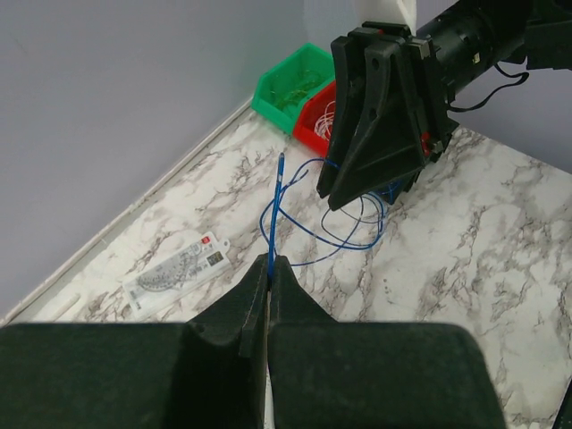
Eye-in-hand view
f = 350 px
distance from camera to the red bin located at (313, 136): 665 millimetres
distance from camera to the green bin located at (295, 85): 779 millimetres
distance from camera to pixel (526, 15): 244 millimetres
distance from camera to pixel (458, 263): 568 millimetres
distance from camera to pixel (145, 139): 626 millimetres
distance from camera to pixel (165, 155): 687 millimetres
